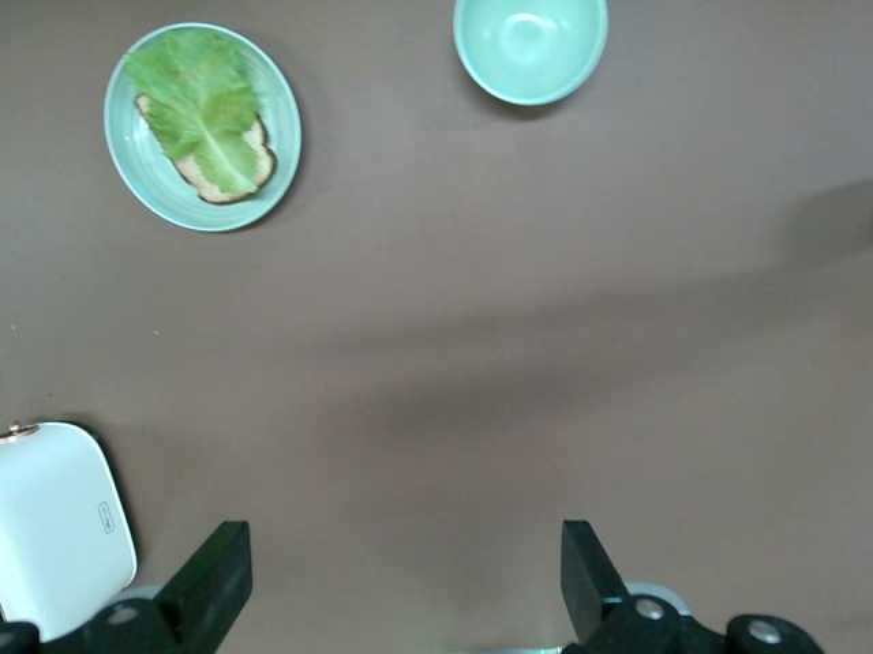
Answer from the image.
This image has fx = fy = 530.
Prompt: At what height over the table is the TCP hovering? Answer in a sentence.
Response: The tips are 432 mm up.

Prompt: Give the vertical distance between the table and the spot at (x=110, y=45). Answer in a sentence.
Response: It's 0 mm up.

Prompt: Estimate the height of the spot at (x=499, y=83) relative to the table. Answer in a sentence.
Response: Its height is 20 mm.

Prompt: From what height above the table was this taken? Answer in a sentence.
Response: It's 578 mm up.

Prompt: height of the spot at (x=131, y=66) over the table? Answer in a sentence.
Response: Its height is 38 mm.

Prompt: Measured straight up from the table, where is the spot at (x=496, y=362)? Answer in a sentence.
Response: Its height is 0 mm.

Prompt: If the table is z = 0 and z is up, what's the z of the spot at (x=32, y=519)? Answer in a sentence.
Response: It's 130 mm up.

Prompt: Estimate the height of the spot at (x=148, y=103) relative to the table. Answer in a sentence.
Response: It's 38 mm up.

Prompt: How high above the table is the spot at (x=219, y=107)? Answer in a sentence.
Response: It's 31 mm up.

